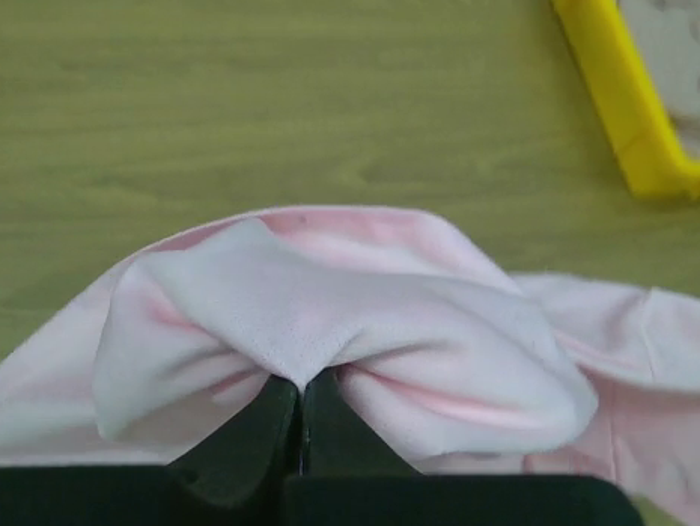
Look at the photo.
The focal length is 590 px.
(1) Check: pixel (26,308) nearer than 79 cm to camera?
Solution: Yes
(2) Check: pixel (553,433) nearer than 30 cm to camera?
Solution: Yes
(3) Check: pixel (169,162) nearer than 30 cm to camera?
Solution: No
